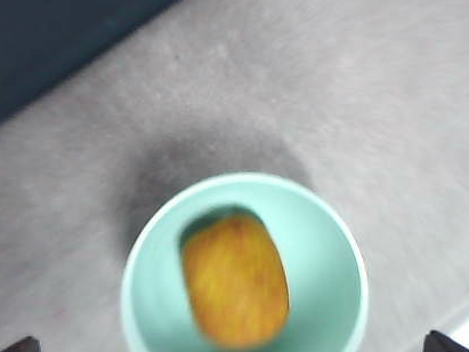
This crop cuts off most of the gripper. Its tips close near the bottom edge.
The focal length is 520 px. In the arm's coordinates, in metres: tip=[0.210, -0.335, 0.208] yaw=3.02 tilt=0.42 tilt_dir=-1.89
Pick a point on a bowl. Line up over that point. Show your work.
Bowl: pixel (321, 348)
Going straight down, the gripper lands at: (213, 295)
Gap right in the picture ~ 0.058 m
Gap up in the picture ~ -0.030 m
Picture right, in the arm's axes = (cos(yaw), sin(yaw)) = (cos(3.02), sin(3.02)) = (-0.993, 0.121)
Picture up, in the arm's axes = (-sin(yaw), cos(yaw)) = (-0.121, -0.993)
Move = gap right * picture right + gap up * picture up = 0.058 * (-0.993, 0.121) + (-0.030) * (-0.121, -0.993) = (-0.054, 0.037) m
Goal = tip + move = (0.210, -0.335) + (-0.054, 0.037) = (0.156, -0.298) m
Distance to move = sqrt((-0.054)**2 + 0.037**2) = 0.065 m
Lined up to begin with (within 0.02 m)? 0.065 >= 0.02, so no
